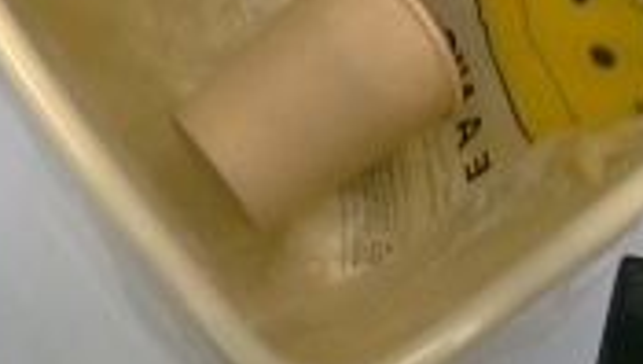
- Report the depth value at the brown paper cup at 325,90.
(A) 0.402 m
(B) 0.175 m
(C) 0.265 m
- (C)
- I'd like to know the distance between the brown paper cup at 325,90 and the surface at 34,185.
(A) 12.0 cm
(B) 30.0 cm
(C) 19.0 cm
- (A)
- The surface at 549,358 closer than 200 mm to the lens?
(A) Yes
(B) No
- (B)
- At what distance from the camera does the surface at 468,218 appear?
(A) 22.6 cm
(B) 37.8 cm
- (A)
